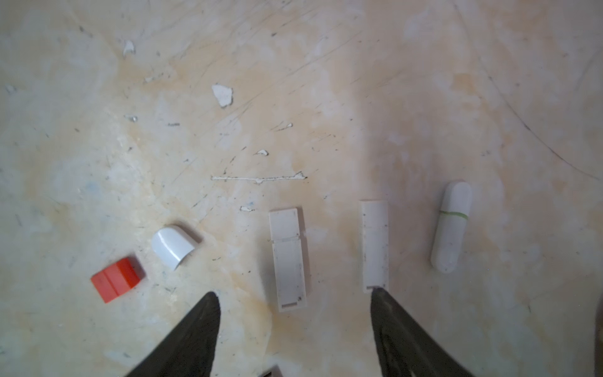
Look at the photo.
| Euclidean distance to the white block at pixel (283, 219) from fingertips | 4.6 centimeters |
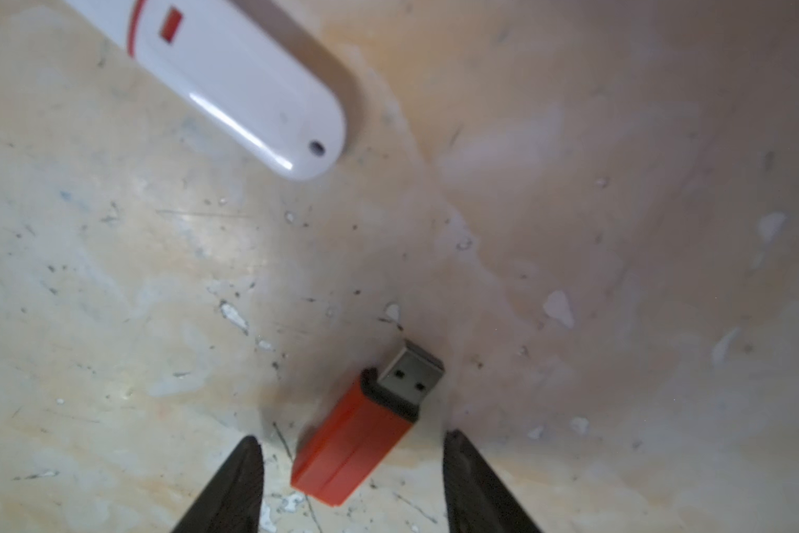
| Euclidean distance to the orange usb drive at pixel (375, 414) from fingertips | 1.6 centimeters |
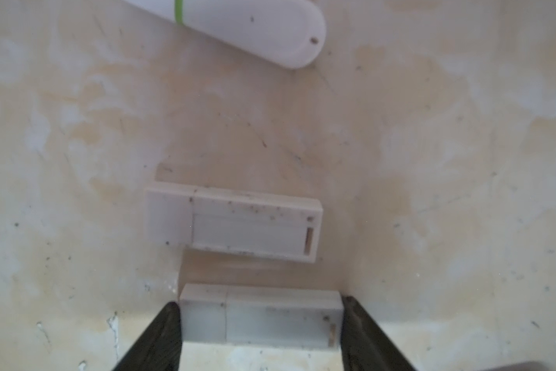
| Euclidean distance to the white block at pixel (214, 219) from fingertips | 3.9 centimeters |
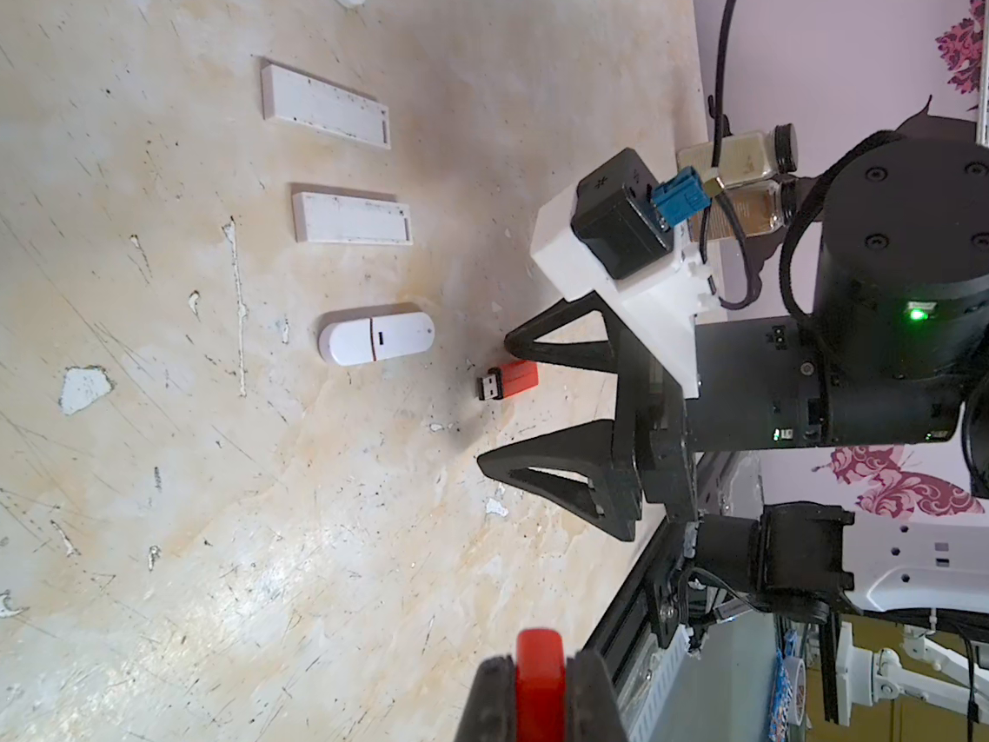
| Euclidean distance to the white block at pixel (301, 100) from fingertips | 20.8 centimeters |
